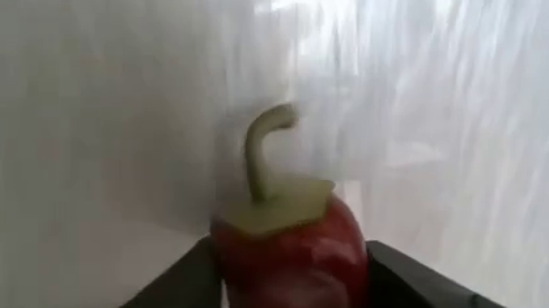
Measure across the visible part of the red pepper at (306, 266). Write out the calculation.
Physical size ≈ 3.2 cm
Edges: (227, 284), (365, 253)
Size in the image = √((365 - 227)² + (284 - 253)²) = 141 px
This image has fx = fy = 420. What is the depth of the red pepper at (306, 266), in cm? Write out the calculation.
Distance from the camera = focal length × physical size / size in the image = 420 × 3.2 / 141 = 9.5 cm
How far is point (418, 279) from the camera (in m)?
0.08
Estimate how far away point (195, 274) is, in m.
0.08
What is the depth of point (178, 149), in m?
0.12
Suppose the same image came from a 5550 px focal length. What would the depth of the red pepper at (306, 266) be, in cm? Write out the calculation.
Distance from the camera = focal length × physical size / size in the image = 5550 × 3.2 / 141 = 126.0 cm
